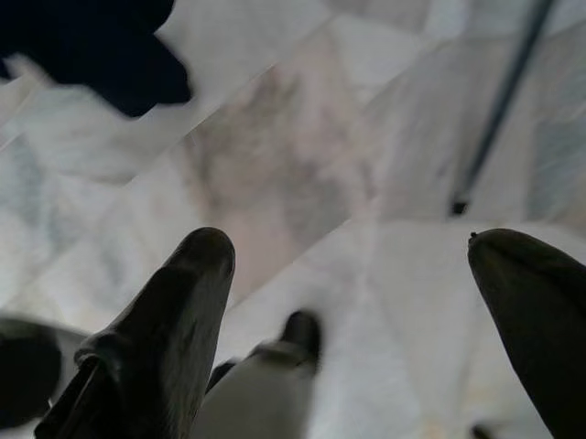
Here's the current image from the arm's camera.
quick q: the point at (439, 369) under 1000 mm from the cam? yes
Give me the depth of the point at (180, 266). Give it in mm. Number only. 75
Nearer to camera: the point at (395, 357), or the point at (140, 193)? point at (395, 357)
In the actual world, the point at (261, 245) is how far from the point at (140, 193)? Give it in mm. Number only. 242
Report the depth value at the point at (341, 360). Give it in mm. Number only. 583
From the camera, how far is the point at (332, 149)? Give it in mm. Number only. 617
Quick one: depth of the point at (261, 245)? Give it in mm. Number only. 620
